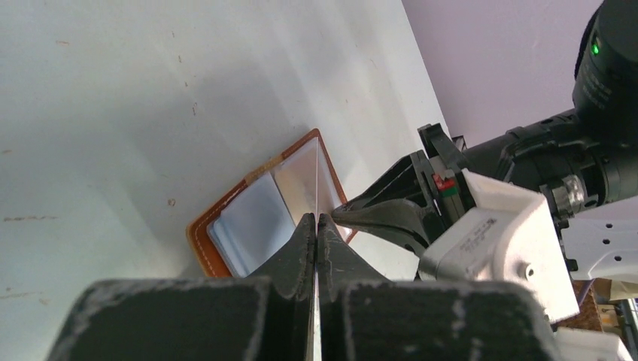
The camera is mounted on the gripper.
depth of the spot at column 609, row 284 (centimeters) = 117.9
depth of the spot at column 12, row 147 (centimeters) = 12.5
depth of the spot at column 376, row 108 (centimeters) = 38.8
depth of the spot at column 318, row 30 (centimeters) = 31.6
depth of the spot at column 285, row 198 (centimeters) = 21.7
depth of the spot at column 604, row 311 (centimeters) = 349.2
